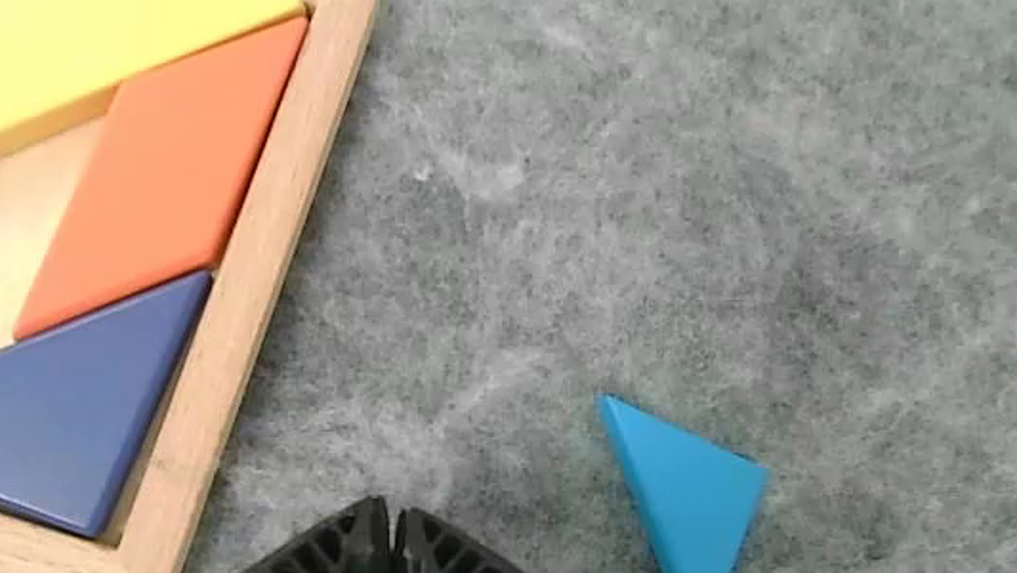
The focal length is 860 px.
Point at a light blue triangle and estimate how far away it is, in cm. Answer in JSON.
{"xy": [689, 499], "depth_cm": 16.0}
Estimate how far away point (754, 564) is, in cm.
16.6
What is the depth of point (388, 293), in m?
0.162
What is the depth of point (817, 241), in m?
0.176
